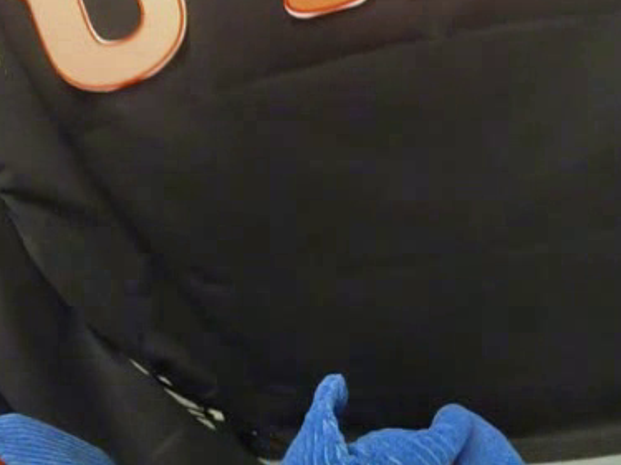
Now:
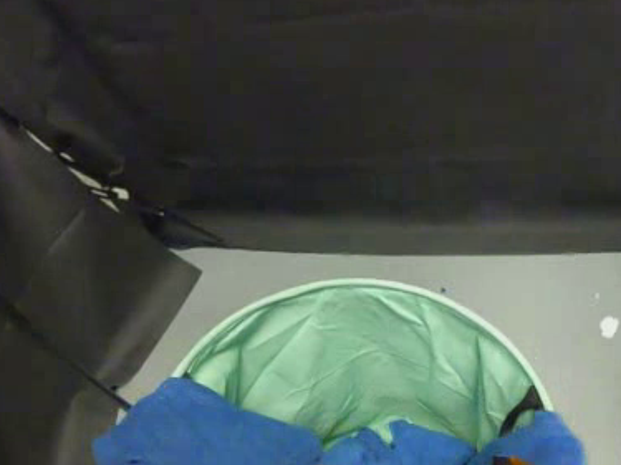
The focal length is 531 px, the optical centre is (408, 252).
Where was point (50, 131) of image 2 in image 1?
[148, 357]
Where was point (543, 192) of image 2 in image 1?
[619, 397]
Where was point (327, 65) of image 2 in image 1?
[404, 304]
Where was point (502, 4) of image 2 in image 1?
[558, 236]
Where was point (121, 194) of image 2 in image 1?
[217, 415]
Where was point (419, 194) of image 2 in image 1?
[501, 410]
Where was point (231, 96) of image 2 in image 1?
[318, 332]
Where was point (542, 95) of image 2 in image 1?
[606, 312]
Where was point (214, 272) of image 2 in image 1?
out of view
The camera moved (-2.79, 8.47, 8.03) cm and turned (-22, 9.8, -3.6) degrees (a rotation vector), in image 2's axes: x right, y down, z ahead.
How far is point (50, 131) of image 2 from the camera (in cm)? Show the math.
In image 1: (148, 357)
Lens distortion: too large to triangulate
Depth by eye: about 80.5 cm
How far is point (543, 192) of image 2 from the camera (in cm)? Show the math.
In image 1: (619, 397)
Lens distortion: too large to triangulate
Depth by eye: about 103.4 cm
